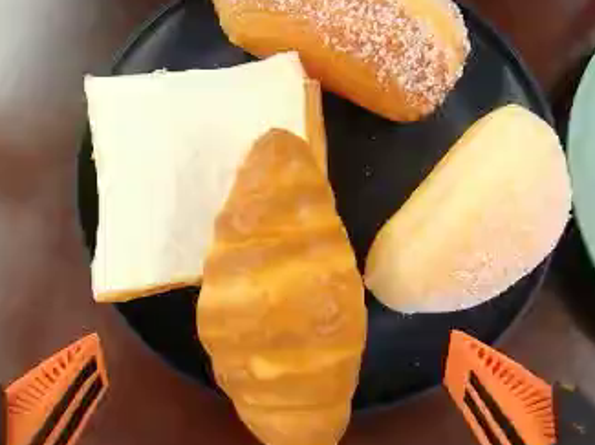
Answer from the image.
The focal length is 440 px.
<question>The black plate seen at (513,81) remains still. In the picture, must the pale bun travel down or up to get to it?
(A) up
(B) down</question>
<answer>(A)</answer>
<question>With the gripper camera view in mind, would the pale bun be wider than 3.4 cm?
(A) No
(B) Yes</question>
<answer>(B)</answer>
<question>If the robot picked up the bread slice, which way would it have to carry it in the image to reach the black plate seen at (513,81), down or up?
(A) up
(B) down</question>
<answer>(A)</answer>
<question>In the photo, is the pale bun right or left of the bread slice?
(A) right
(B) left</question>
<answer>(A)</answer>
